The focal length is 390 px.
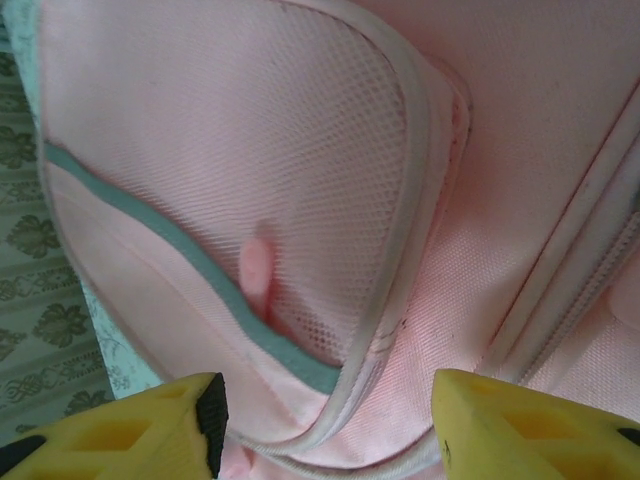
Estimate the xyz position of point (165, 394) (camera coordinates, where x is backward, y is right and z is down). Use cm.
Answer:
(-7.9, -3.2, 3.1)

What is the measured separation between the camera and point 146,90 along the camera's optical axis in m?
0.149

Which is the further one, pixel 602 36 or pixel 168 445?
pixel 602 36

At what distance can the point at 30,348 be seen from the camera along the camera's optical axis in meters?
0.560

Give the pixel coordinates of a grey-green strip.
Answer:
[201,262]

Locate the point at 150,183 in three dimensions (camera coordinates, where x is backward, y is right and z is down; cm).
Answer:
(-15.5, -6.9, -2.2)

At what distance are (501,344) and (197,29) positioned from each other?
13.1cm

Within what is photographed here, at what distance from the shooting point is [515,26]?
9.6 cm

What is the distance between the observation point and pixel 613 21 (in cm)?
8.5

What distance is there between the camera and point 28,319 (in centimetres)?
56.5

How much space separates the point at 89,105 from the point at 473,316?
18.4 cm

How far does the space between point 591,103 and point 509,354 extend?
6.4 centimetres

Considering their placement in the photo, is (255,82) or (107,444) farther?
(255,82)

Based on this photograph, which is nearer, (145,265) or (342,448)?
(342,448)

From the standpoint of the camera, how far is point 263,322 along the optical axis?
12.3 centimetres

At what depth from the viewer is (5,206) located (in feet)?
1.877

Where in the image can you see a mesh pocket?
(250, 170)

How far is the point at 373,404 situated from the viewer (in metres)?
0.126

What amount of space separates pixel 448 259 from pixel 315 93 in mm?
58
